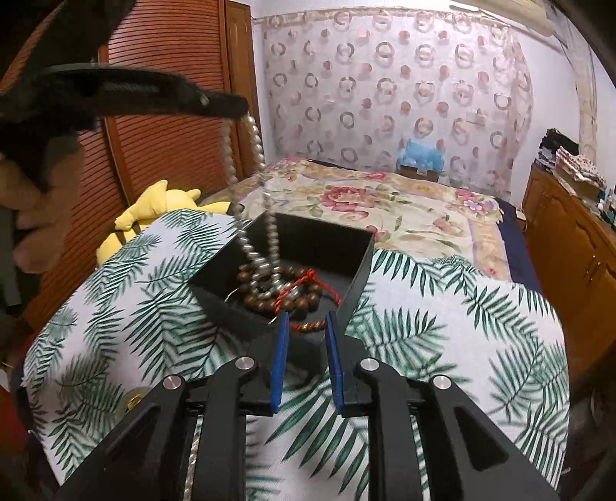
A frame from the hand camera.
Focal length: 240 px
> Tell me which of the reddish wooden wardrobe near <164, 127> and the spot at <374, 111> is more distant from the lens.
The spot at <374, 111>
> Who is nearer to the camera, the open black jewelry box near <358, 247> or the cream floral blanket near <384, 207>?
The open black jewelry box
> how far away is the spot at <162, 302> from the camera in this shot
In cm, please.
About 24.5cm
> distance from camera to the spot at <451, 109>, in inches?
About 50.8in
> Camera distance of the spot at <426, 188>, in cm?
About 110.0cm
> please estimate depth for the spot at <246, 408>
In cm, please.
About 6.3cm
